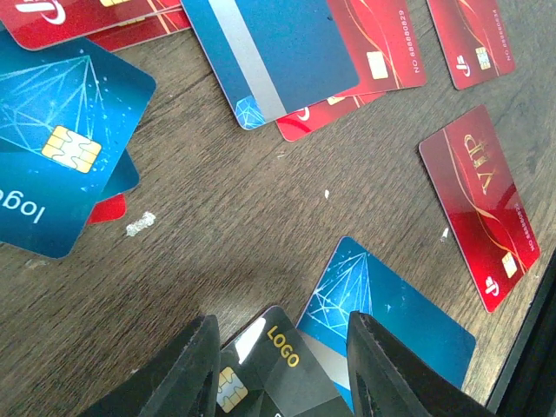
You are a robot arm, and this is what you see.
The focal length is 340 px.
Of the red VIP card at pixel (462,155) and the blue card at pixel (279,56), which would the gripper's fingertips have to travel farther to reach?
the red VIP card

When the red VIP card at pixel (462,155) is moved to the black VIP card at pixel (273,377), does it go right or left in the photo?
left

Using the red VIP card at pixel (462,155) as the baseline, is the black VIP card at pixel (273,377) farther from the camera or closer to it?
closer

